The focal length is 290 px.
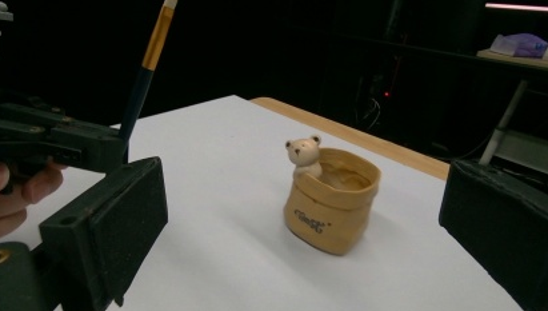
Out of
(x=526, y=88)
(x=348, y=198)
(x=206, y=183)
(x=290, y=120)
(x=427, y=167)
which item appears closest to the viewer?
(x=348, y=198)

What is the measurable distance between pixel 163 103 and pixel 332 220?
47.65 inches

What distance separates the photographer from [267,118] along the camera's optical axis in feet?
1.838

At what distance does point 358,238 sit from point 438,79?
5.135 ft

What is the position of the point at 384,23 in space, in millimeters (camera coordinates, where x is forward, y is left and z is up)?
(1768, -680, 811)

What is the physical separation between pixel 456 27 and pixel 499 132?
21.67 inches

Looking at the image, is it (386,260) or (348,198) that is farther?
(386,260)

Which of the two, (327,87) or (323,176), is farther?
(327,87)

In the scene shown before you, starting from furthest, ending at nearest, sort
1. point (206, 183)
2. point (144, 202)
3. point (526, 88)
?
point (526, 88) → point (206, 183) → point (144, 202)

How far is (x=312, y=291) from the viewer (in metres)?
0.240

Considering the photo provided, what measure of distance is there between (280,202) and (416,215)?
157mm

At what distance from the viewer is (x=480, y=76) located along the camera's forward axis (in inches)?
59.12

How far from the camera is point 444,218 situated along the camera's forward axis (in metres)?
0.090

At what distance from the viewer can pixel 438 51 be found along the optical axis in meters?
0.956

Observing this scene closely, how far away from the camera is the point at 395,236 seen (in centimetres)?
29.9

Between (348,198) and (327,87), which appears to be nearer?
(348,198)

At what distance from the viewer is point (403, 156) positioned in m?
0.490

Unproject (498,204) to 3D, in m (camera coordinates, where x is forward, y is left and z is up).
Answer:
(0.071, -0.056, -0.012)

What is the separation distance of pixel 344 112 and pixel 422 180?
131.9 centimetres

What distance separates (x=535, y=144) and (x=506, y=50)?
60.5cm

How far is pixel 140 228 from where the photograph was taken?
0.075 meters

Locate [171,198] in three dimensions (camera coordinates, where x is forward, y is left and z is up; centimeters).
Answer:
(33.9, 12.0, -5.0)

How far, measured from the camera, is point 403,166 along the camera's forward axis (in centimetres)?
42.6
